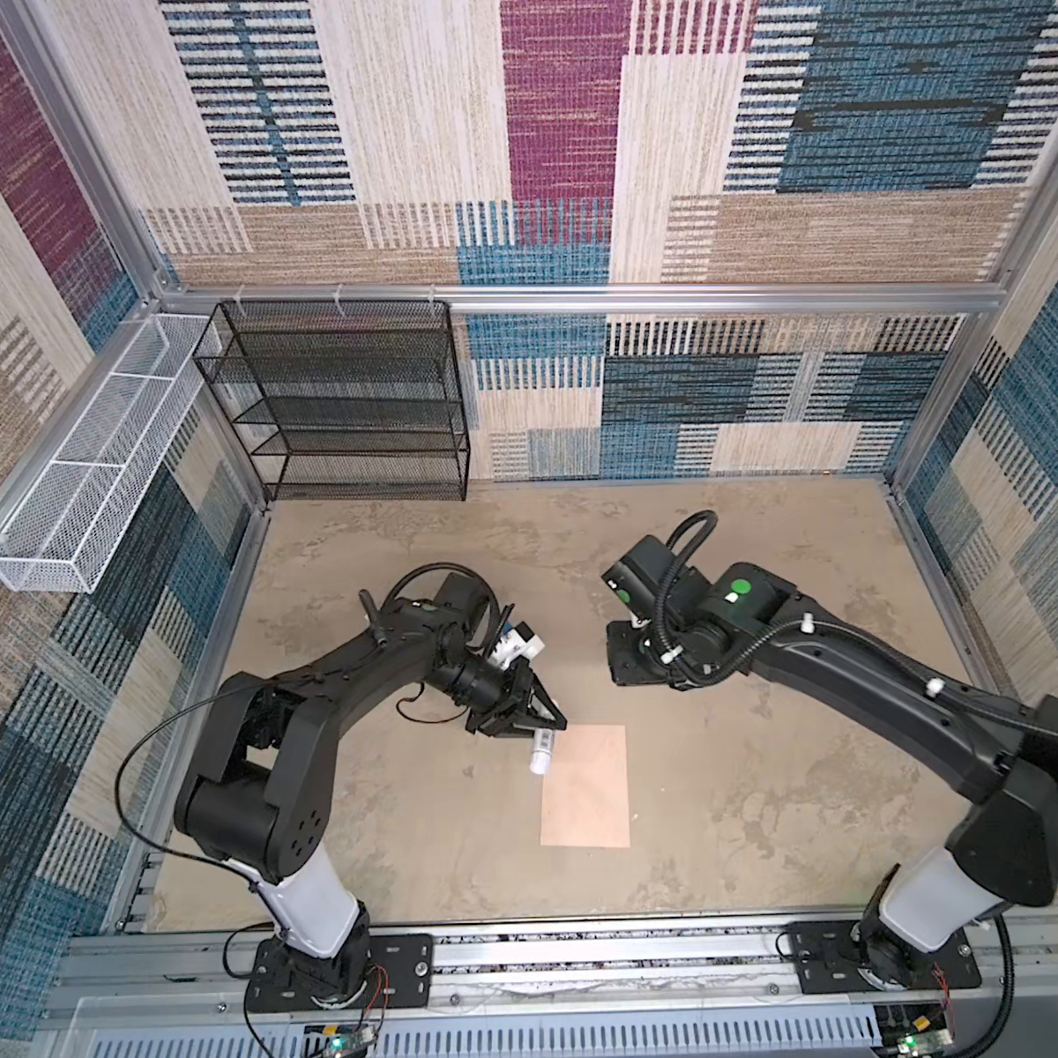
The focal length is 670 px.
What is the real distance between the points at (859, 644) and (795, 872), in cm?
45.8
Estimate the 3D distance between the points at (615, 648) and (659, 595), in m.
0.12
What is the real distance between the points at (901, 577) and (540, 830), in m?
0.71
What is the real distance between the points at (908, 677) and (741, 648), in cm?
11.9
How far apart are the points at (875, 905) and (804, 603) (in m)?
0.35
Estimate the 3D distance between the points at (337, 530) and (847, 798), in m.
0.90
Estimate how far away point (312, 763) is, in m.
0.47
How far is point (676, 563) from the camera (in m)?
0.60
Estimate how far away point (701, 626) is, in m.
0.54
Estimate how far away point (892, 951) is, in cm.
65.1
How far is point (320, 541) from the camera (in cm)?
115.5
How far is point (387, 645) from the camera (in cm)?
61.2
